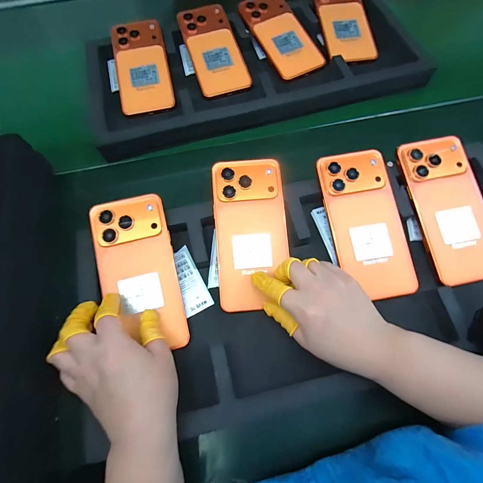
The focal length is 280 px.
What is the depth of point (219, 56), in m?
0.42
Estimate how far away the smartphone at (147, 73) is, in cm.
41.6
